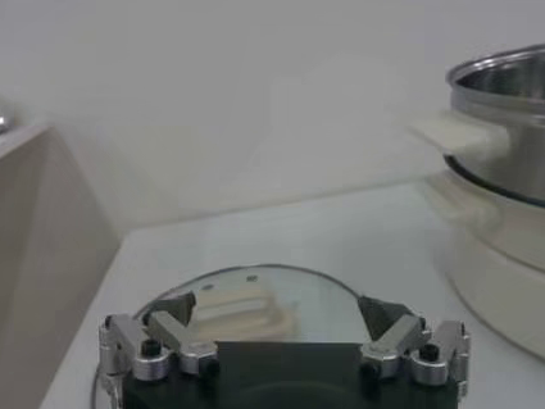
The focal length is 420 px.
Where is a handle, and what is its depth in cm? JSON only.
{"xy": [461, 136], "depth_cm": 30.8}
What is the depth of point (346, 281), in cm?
49.1
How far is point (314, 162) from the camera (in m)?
0.690
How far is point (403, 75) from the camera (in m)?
0.641
